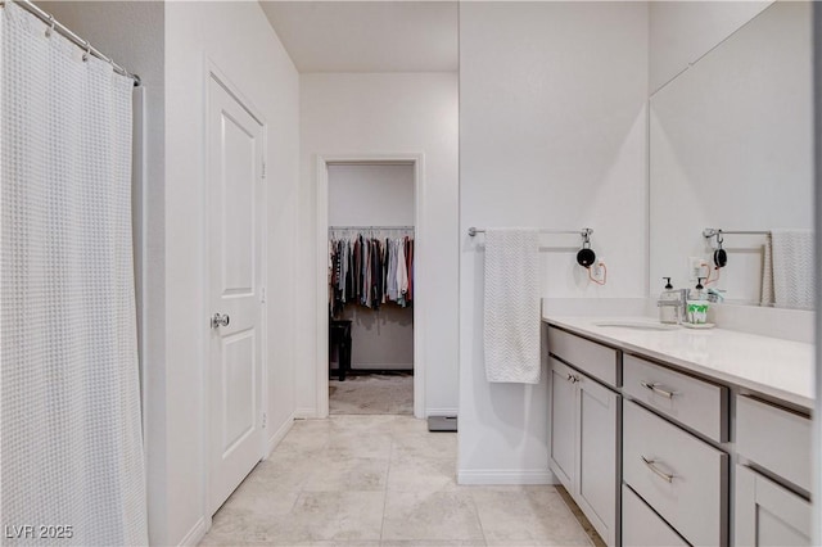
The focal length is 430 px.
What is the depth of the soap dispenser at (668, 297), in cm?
193.1
